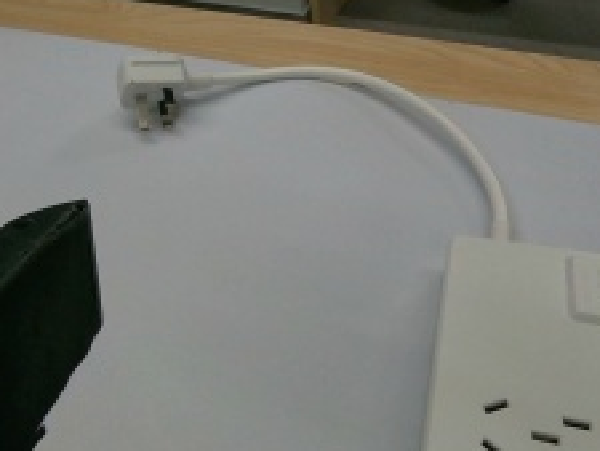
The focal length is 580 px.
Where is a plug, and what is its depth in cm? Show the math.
Pixel: (150, 76)
Edges: (121, 95), (185, 89)
Size in pixels = √((185 − 121)² + (95 − 89)²) = 64 px
Physical size ≈ 3.5 cm
Distance = focal length × physical size / size in pixels = 580 × 3.5 / 64 = 31.7 cm
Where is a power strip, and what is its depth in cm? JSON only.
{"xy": [558, 428], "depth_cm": 17.0}
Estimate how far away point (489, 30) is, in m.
1.527
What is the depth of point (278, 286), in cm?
24.7
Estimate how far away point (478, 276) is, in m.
0.213
